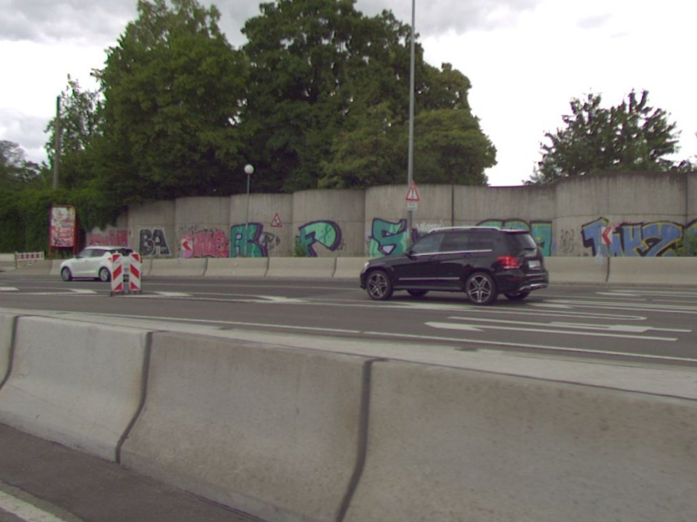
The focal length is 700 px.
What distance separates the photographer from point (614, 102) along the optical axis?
3494cm

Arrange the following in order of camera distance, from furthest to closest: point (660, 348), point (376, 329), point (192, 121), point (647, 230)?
point (192, 121) → point (647, 230) → point (376, 329) → point (660, 348)

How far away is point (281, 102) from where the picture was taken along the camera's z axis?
144 feet

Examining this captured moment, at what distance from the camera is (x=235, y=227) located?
123 ft

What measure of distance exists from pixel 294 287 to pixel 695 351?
15.9 metres

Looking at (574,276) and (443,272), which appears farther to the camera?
(443,272)

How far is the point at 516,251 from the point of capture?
1429 cm

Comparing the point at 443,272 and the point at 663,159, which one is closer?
the point at 443,272

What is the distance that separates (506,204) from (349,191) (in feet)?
24.8

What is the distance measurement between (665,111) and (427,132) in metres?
11.2

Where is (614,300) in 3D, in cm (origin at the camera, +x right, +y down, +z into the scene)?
(594, 84, 1553)

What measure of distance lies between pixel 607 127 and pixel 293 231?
16003 mm

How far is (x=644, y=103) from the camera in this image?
3174cm

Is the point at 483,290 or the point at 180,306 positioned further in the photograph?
the point at 180,306

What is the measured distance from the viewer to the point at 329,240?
33586mm

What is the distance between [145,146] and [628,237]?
28357mm

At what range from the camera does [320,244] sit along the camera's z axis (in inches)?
1327

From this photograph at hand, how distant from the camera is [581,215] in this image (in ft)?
84.6

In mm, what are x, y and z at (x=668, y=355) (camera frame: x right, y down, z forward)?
(3790, 1086, 8259)

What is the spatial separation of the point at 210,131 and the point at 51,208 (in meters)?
14.8

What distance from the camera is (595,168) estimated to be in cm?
2891

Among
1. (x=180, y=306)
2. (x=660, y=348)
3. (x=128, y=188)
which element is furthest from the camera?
(x=128, y=188)

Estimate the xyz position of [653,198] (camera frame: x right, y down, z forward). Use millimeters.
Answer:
(10784, -2163, 24490)
